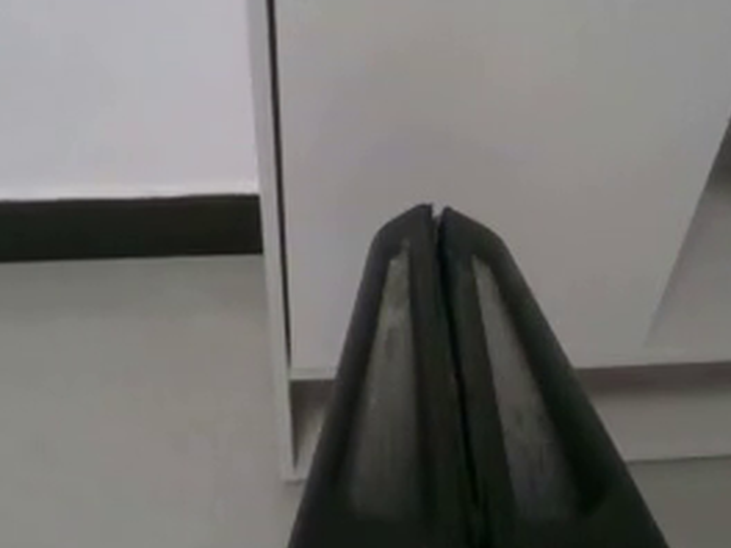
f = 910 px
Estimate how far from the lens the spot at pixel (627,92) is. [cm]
39.5 centimetres.
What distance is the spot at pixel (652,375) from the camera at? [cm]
66.1 centimetres.
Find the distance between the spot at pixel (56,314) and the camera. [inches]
26.9 inches.
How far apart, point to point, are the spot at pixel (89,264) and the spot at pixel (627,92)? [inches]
18.2 inches.
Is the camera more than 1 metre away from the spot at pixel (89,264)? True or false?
False.
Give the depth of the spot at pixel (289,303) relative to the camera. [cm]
47.2 centimetres.
